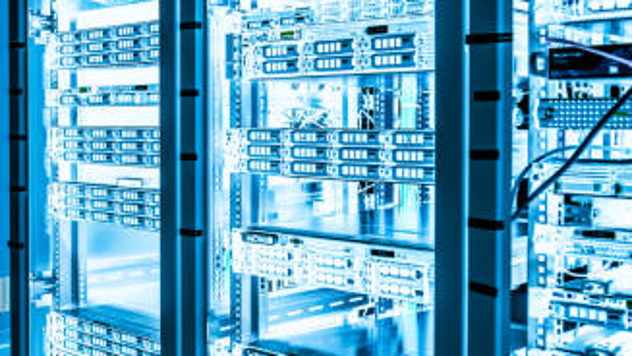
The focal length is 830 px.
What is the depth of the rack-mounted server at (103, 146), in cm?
282.2
